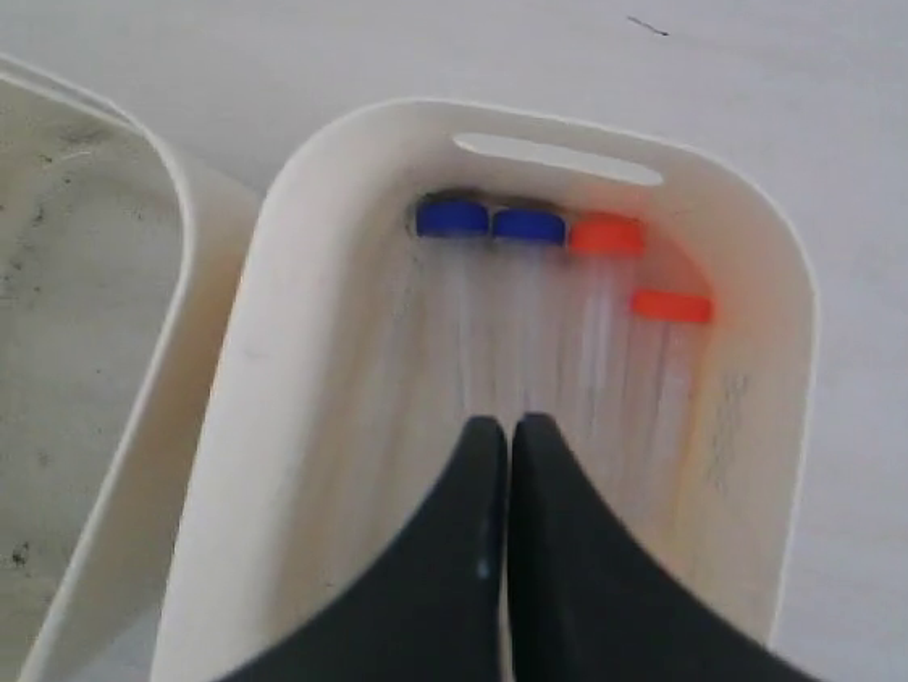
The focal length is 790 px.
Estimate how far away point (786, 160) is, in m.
0.38
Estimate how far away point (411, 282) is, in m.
0.39
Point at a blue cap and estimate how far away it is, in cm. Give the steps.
Position in the image: (449, 217)
Opposite edges: (416, 217), (488, 217)
Size in the image = 488 - 416 = 72 px
Physical size ~ 3.4 cm
Depth = focal length * physical size / size in the image = 790 * 3.4 / 72 = 37.3 cm
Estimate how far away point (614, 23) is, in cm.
39.3
